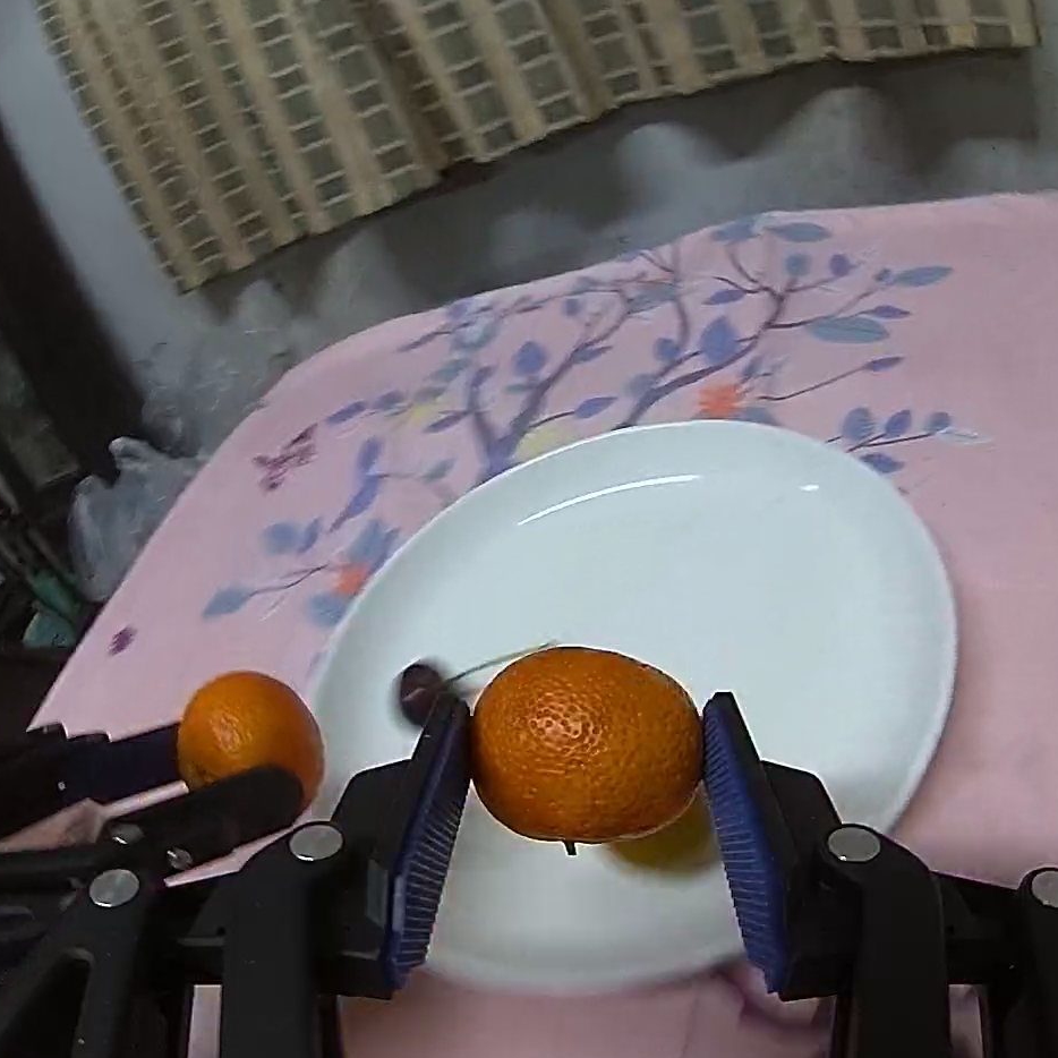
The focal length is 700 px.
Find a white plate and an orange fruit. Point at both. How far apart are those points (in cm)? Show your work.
White plate: pixel (743, 559), depth: about 28.3 cm
Orange fruit: pixel (586, 743), depth: about 10.6 cm
Gap across the image: about 6.8 cm
Depth gap = 28.3 - 10.6 = 17.7 cm
Straight-line distance = sqrt(gap across the image^2 + depth gap^2) = sqrt(6.8^2 + 17.7^2) = 19.0 cm
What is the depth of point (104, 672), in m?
0.400
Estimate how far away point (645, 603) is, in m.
0.288
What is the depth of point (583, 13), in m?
0.702
